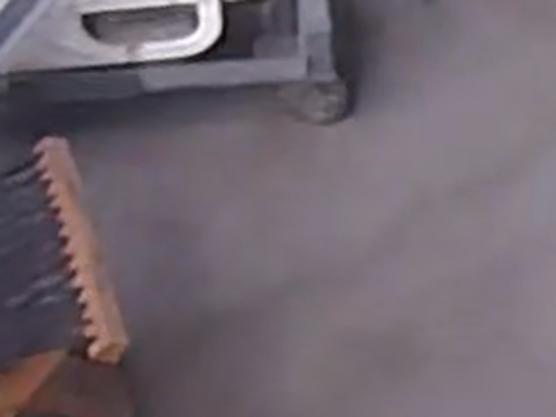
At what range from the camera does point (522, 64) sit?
85.24 inches

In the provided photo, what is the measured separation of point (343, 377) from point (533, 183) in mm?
418

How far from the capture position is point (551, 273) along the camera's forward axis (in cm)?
183.9

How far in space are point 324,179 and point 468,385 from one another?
0.45 m

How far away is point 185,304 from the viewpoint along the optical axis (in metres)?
1.90

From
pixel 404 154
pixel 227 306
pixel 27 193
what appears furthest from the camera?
pixel 404 154

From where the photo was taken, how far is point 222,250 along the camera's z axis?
1.98m

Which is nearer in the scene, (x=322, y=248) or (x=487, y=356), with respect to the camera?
(x=487, y=356)

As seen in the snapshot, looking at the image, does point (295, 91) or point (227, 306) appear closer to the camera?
point (227, 306)

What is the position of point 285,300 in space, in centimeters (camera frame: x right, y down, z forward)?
(1.1, 12.5, 191.1)

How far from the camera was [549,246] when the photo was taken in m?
1.87

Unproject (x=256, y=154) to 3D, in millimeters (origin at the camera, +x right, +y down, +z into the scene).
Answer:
(-32, -82, 2131)

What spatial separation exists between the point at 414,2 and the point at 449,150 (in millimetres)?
327

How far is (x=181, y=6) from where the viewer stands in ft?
6.70

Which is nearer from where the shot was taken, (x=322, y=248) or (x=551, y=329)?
(x=551, y=329)

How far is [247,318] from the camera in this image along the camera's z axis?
6.196 feet

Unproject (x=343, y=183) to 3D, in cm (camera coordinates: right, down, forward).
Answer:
(9.7, -3.7, 207.7)

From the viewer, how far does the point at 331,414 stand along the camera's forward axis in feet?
5.86

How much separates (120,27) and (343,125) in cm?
37.3

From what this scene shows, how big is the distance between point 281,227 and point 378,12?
44.4 centimetres

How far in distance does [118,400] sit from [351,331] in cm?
31.8

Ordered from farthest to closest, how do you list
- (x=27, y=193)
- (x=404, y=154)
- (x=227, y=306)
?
1. (x=404, y=154)
2. (x=227, y=306)
3. (x=27, y=193)

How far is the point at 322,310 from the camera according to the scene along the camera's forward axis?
1.89 metres
